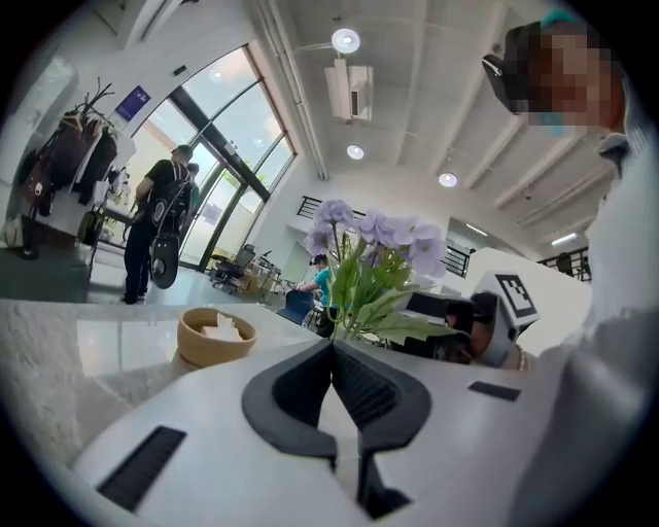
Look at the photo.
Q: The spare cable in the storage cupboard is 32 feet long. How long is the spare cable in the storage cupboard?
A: 32 feet
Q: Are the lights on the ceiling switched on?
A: Yes, they're lit.
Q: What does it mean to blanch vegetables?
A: Boil them briefly, then cool them in ice water.
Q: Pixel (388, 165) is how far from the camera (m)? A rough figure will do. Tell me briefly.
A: It's roughly 5.3 metres from the lens.
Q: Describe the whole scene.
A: This is a bright indoor space with a high white ceiling and tall windows, seen through a wide fisheye lens. Black gripper fingers reach in from the bottom towards purple flowers with green leaves, near a round tan container on a pale surface. Several people are around the room, including one close by on the right wearing a cap.
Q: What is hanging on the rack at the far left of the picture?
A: Dark jackets or other clothes are hanging on it.
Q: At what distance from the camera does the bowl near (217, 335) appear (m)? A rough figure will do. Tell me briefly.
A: 0.3 metres or so.
